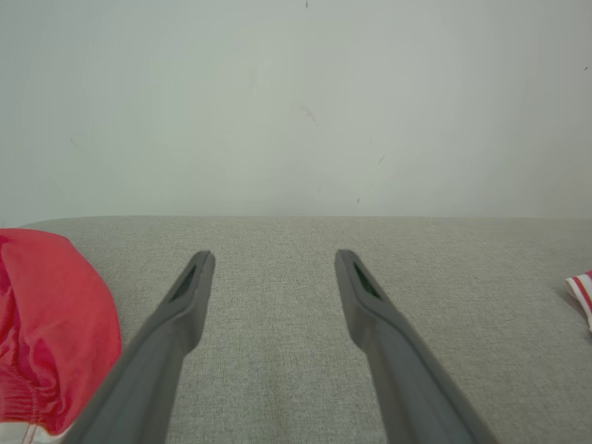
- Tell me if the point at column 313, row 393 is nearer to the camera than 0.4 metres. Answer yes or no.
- yes
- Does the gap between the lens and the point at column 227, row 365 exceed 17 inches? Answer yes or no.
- no
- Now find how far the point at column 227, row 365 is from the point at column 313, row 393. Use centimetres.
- Around 5.2 centimetres.
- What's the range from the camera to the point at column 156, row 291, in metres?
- Around 0.230 metres.
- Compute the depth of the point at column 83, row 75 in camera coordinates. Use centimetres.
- It's 45.6 centimetres away.
